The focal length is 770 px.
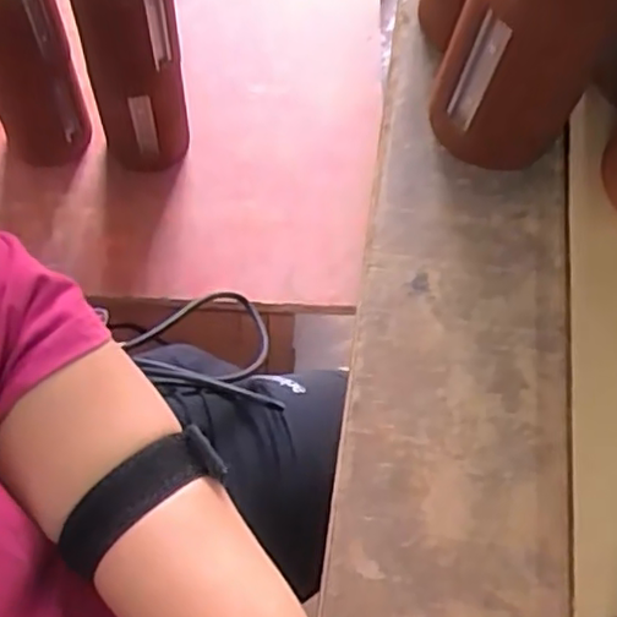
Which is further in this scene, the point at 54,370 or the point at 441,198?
the point at 441,198

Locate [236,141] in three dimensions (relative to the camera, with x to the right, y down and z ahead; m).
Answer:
(-0.071, -0.165, 0.779)

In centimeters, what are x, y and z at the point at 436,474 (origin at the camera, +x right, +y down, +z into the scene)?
(6.6, 8.6, 39.9)

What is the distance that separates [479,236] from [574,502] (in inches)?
6.35

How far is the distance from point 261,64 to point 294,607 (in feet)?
2.189

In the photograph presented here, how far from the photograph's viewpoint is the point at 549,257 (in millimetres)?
466

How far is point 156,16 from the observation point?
0.610 metres

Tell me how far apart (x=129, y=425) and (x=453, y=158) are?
0.912 feet

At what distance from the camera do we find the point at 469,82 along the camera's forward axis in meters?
0.452

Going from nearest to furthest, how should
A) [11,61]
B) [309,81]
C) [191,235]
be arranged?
[11,61] < [191,235] < [309,81]

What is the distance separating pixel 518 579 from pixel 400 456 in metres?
0.083

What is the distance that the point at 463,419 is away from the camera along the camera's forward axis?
1.359 ft

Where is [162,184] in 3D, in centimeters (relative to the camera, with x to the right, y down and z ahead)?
(-13.9, -11.7, 73.7)

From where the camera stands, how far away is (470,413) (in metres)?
0.416

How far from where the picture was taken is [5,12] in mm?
604

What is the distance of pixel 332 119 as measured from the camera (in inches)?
31.07

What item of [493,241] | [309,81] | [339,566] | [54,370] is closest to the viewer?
[54,370]

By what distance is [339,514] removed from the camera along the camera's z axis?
38.7cm

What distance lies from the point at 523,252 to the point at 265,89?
432 mm

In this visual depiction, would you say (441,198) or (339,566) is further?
(441,198)

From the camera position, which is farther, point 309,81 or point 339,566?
point 309,81

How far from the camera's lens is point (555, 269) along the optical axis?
463 millimetres

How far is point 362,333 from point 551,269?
0.121 metres
